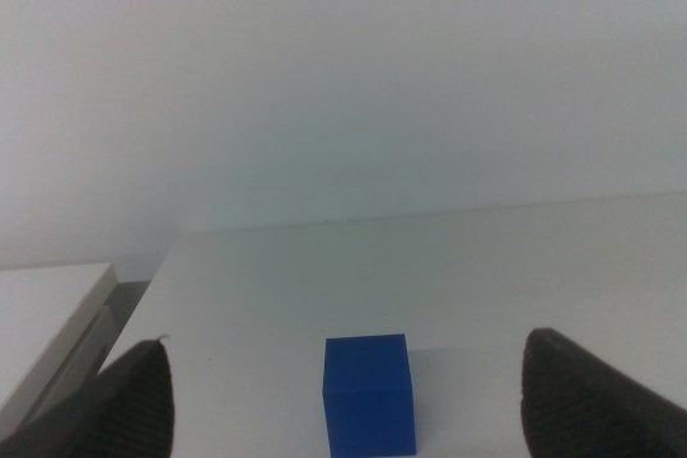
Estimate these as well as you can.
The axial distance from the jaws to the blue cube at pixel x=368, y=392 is 6.2 inches.
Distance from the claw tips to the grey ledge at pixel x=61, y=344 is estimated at 17.1 inches.
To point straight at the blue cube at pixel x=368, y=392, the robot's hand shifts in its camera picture down.
